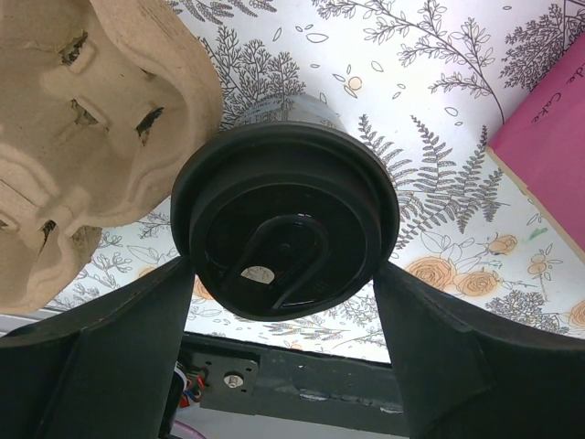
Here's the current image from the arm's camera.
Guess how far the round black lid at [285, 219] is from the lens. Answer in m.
Estimated at 0.129 m.
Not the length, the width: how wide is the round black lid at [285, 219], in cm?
The round black lid at [285, 219]: about 8.8 cm.
